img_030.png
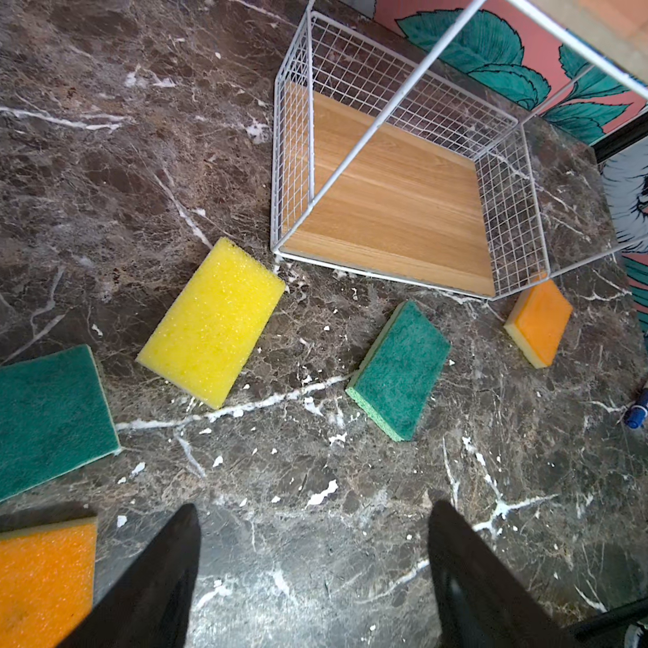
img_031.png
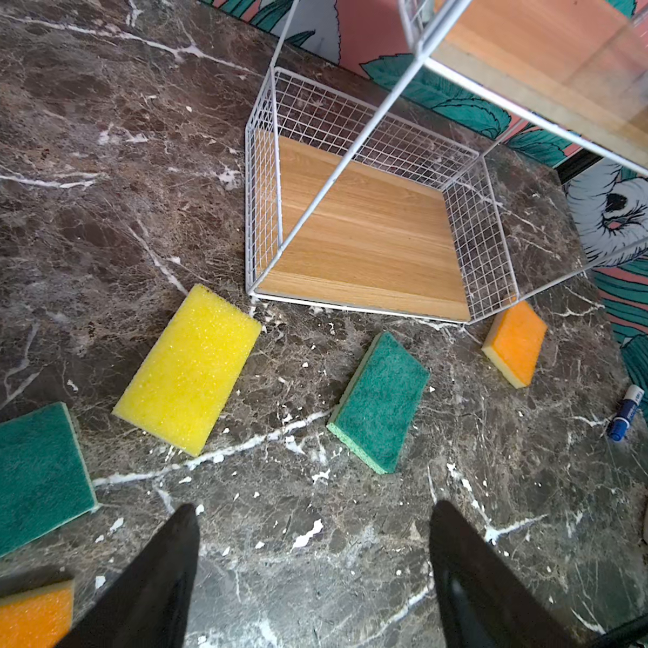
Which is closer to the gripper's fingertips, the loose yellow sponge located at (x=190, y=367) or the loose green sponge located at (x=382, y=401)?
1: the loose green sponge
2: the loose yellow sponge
2: the loose yellow sponge

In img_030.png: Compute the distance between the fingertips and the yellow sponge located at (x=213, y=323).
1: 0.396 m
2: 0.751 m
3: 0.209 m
3: 0.209 m

